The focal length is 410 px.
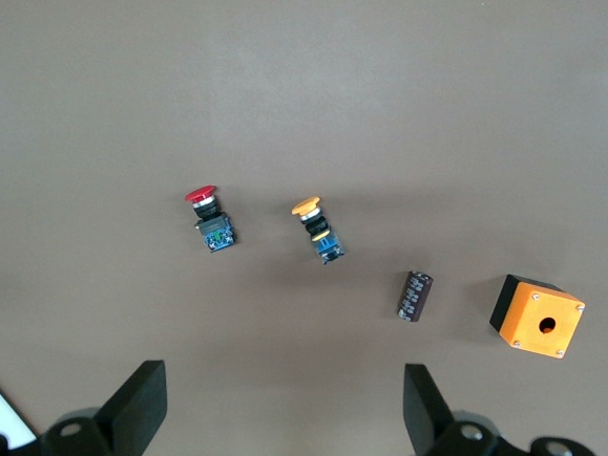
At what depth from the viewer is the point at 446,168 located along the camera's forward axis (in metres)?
0.503

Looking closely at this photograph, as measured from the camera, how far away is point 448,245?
0.527 m

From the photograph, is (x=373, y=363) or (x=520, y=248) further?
(x=373, y=363)

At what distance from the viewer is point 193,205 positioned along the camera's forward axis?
0.497m

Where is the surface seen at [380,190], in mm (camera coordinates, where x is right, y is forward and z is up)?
(97, 511, 48)

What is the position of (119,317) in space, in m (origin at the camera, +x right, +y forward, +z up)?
(-0.252, 0.561, -0.122)

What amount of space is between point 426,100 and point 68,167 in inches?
17.76

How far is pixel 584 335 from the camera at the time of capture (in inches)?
21.80

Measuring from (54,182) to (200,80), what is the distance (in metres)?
0.229

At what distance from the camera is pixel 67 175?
0.516 meters

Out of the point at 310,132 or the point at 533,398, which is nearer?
the point at 310,132

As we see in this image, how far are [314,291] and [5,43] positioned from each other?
47.7 cm

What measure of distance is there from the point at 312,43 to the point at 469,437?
46.1 cm

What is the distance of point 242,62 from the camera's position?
1.575 ft

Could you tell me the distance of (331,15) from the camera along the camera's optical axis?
18.31 inches

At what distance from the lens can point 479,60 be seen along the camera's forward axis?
1.550 ft

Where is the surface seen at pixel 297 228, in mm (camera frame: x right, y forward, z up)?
(-8, 526, 0)

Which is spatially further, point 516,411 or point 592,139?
point 516,411

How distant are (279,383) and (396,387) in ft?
0.548

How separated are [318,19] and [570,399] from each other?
0.629 metres

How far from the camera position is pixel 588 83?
1.560 feet
